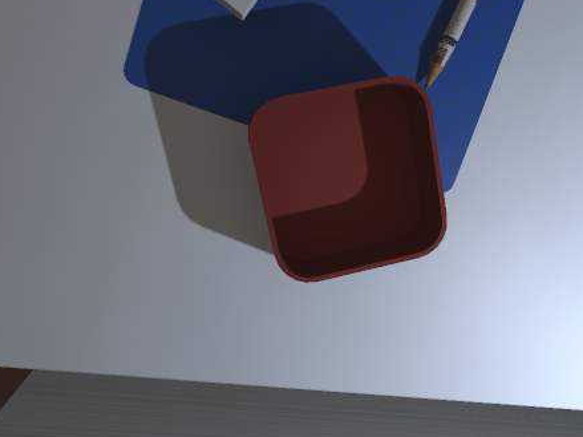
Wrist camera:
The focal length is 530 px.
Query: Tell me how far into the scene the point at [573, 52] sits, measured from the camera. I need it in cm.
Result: 41.5 centimeters
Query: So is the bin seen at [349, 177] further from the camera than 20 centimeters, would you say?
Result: Yes
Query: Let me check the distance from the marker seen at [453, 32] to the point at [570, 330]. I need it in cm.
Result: 28.4 centimeters
